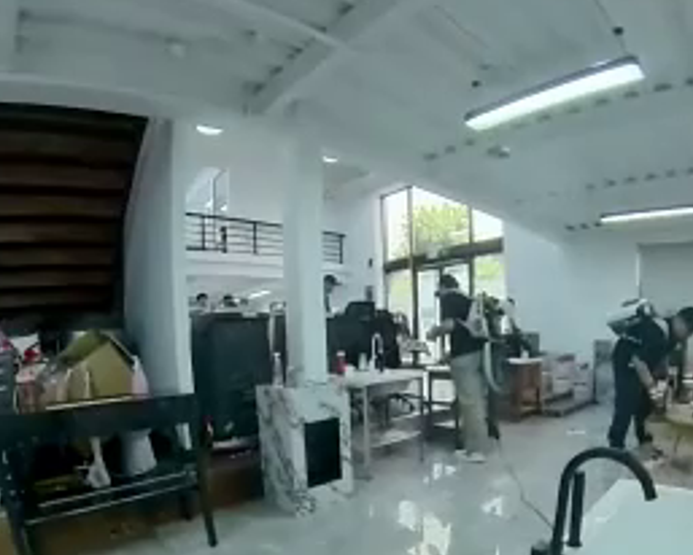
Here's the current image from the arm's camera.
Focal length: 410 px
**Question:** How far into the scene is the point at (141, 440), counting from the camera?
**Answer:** about 2.30 meters

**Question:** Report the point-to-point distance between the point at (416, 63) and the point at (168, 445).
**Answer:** about 3.10 meters

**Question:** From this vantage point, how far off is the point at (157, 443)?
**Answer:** about 2.51 meters

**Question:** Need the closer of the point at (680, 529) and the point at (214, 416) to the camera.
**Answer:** the point at (680, 529)

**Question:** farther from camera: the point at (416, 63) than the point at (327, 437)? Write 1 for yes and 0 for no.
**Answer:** 1

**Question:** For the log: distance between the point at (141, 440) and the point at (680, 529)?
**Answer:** about 2.81 meters

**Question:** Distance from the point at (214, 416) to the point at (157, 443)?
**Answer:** about 0.44 meters

